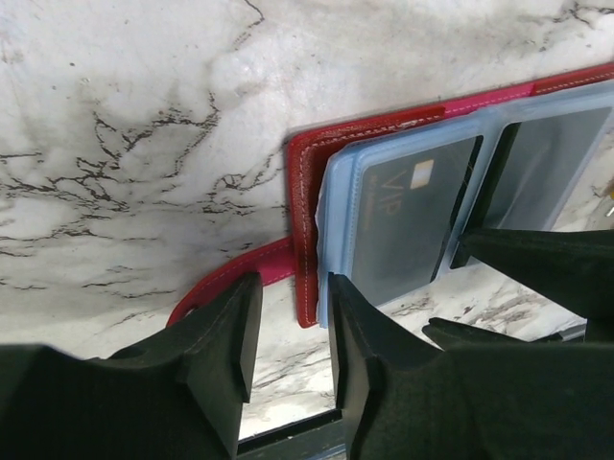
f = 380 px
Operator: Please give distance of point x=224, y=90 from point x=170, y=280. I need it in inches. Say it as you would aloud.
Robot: three inches
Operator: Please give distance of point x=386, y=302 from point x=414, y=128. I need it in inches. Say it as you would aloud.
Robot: four inches
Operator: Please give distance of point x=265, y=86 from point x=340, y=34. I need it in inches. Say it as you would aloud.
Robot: one inch
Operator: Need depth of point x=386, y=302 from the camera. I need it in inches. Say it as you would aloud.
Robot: seven inches
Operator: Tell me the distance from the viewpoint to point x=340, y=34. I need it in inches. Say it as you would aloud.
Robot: four inches
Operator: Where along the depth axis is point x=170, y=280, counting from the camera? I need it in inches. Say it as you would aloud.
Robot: five inches
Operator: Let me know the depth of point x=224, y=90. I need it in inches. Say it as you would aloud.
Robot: four inches
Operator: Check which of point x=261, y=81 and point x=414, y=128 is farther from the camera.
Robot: point x=414, y=128
